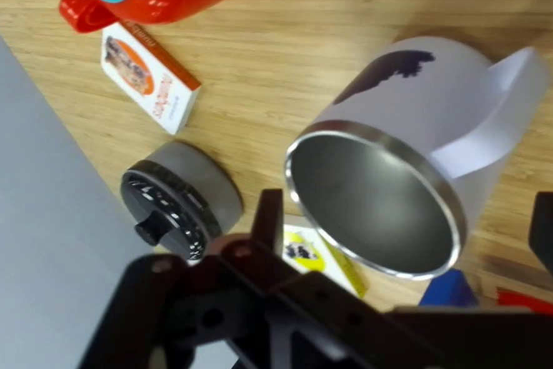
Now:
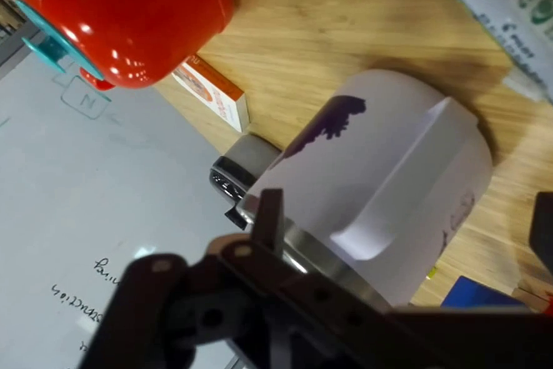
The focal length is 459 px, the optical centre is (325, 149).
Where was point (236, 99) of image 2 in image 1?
[192, 89]
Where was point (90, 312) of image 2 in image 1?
out of view
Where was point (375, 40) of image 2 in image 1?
[430, 9]
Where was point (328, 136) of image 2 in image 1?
[404, 75]
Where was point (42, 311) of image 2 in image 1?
out of view
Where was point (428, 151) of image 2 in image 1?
[525, 82]
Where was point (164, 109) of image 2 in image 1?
[14, 131]
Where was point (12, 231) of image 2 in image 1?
out of view
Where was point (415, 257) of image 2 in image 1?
[483, 195]
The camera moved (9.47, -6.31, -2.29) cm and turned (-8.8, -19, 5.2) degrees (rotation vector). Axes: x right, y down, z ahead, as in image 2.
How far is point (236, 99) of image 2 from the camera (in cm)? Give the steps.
Match in image 1: (192, 89)
Lens distortion: small
Without the rotation = (192, 89) rotated by (8.8, 19, -5.2) degrees = (338, 24)
Disparity in x = 338 - 236 = 102 px
Pixels from centre = 338 - 325 = 13 px
Depth = (focal length * move right - pixels from centre * move ahead) / disparity = (459 * 9.47 - 13 * (-2.29)) / 102 = (4346.73 - (-29.77)) / 102 = 4376.5 / 102 = 42.9 cm
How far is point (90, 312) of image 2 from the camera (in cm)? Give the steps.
Match in image 1: out of view, so can't triangulate
Estimated depth ~ 122.0 cm
